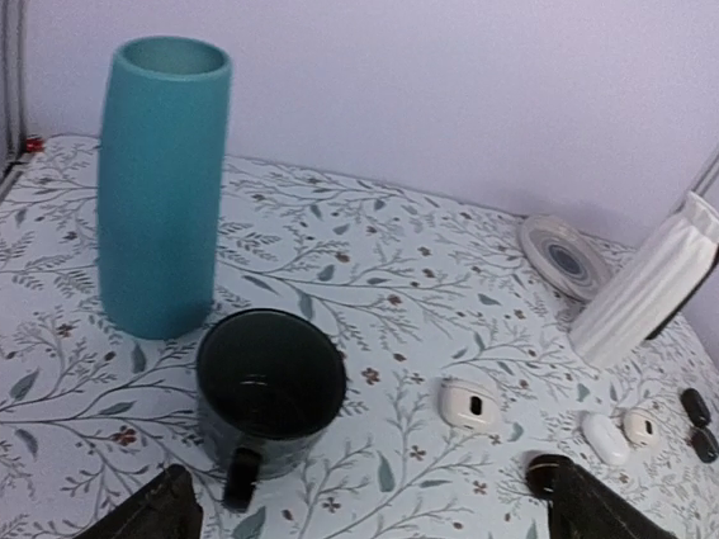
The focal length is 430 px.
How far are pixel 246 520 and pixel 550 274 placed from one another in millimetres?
501

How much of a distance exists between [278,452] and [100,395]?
0.153m

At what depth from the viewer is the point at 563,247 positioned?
664 millimetres

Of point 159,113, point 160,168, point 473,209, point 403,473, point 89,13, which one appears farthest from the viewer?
point 473,209

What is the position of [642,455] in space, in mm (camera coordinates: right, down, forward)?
(328, 217, 397)

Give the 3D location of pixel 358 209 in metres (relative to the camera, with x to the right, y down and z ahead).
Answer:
(-0.002, -0.076, 0.552)

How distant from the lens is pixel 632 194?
2.378ft

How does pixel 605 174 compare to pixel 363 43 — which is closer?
pixel 363 43

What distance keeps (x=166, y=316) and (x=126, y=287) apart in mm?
41

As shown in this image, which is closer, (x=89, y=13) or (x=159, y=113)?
(x=159, y=113)

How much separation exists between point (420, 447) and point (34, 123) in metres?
0.604

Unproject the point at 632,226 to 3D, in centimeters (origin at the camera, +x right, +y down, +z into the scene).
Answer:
(57.7, -9.3, 79.1)

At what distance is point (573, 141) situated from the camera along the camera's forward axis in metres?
0.624

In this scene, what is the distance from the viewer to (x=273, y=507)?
0.260m

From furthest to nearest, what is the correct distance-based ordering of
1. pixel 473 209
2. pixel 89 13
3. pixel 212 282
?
pixel 473 209 > pixel 89 13 > pixel 212 282

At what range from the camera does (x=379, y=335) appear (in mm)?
409

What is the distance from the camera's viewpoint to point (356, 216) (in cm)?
54.0

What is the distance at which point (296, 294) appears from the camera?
41.0 centimetres

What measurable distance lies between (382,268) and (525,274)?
0.231m

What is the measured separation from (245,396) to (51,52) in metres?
0.472

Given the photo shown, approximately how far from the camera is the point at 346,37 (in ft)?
1.546

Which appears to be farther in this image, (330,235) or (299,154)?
(299,154)

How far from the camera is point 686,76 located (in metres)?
0.551
